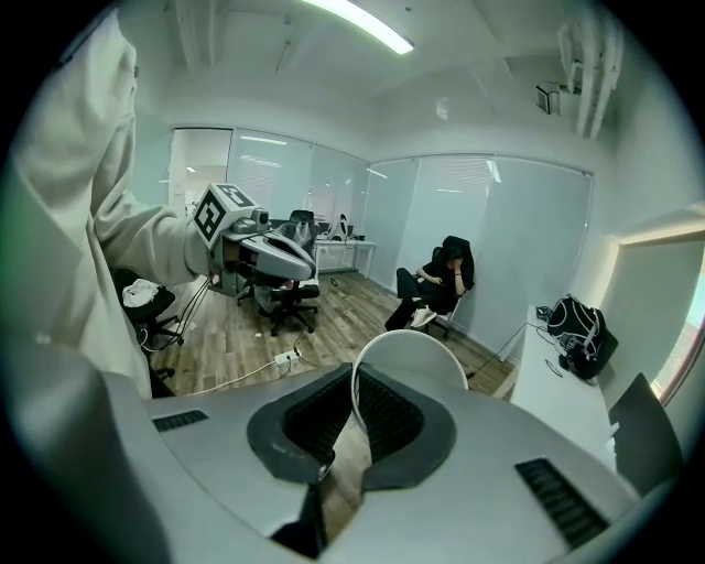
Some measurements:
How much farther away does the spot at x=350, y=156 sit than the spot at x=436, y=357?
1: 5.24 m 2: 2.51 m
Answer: 2
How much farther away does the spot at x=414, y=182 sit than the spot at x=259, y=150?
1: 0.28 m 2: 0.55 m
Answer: 2
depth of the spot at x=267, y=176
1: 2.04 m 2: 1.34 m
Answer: 1
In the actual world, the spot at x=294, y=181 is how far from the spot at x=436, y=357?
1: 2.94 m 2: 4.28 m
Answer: 1
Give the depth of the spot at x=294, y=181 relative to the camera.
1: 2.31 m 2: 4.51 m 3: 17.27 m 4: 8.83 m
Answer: 1
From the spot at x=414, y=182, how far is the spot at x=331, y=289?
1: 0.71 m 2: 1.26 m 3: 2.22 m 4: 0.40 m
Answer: 3
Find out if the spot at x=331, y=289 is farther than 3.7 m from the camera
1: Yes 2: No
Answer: 2
